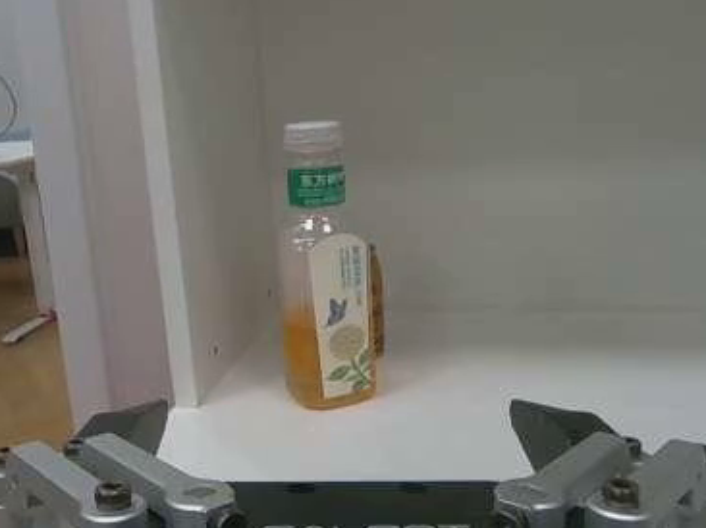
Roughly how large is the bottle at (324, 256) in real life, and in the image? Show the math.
Actual size ≈ 20.2 cm
Edges: (317, 121), (332, 406)
Size in pixels = √((332 − 317)² + (406 − 121)²) = 285 px
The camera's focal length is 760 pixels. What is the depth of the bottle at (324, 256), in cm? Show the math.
Distance = focal length × actual size ÷ size in pixels = 760 × 20.2 ÷ 285 = 53.9 cm
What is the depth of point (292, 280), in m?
0.54
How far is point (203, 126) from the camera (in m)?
0.59
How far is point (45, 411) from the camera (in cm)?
239.5
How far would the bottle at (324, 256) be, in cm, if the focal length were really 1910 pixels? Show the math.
Distance = focal length × actual size ÷ size in pixels = 1910 × 20.2 ÷ 285 = 135.4 cm
